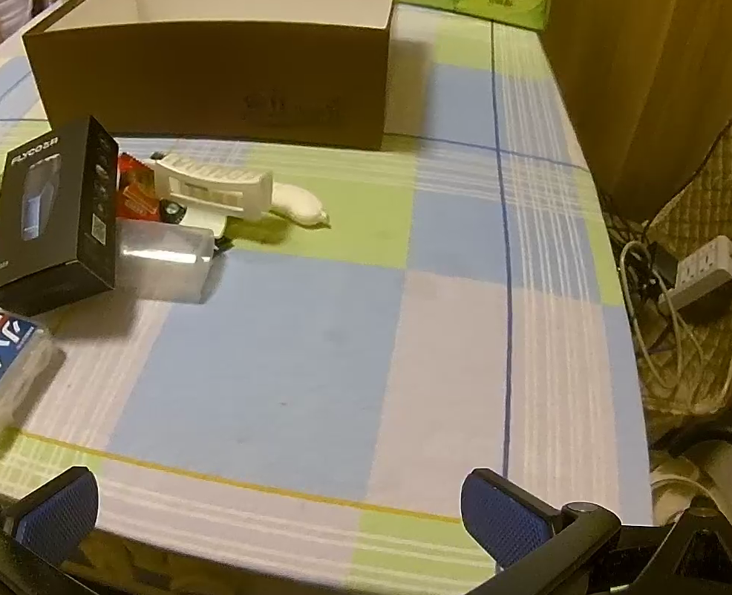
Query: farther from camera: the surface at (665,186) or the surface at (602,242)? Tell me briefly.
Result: It's the surface at (665,186).
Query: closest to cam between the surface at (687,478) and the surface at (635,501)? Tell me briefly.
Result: The surface at (635,501) is the nearer one.
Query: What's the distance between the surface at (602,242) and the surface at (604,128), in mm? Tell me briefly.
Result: That's roughly 636 mm.
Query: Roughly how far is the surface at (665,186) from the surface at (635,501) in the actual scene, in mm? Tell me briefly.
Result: Looks like 919 mm.
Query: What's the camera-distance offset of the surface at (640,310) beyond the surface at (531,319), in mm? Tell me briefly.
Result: Around 434 mm, I think.
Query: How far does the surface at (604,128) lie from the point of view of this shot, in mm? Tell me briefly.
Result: The surface at (604,128) sits about 938 mm away.
